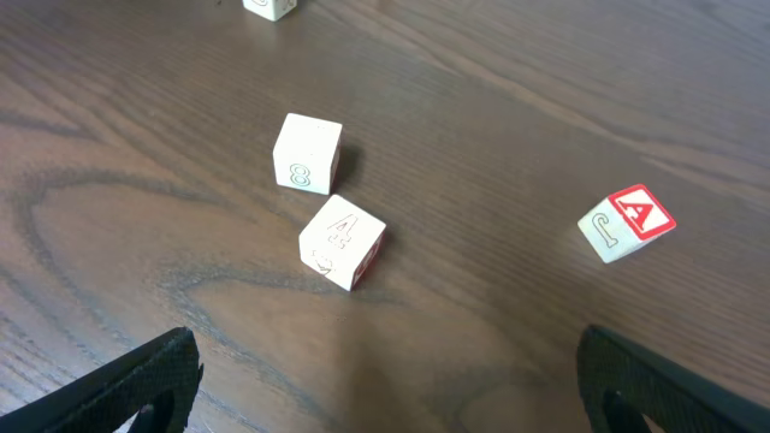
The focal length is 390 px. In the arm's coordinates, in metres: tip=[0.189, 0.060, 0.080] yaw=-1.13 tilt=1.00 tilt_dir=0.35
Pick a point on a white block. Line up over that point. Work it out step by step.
White block: at (306, 152)
Where the gripper would land: (353, 403)
Gap right in the image ≈ -0.032 m
Gap up in the image ≈ 0.110 m
Image right, in the arm's axes = (cos(yaw), sin(yaw)) = (cos(-1.13), sin(-1.13)) = (0.427, -0.904)
Image up, in the arm's axes = (-sin(yaw), cos(yaw)) = (0.904, 0.427)
Move = gap right × image right + gap up × image up = -0.032 × (0.427, -0.904) + 0.110 × (0.904, 0.427) = (0.086, 0.076) m
Target = tip + move = (0.189, 0.060) + (0.086, 0.076) = (0.275, 0.136) m
Length of the move = √(0.086² + 0.076²) = 0.115 m
Lined up before the move (within 0.02 m)? 0.115 ≥ 0.02, so no
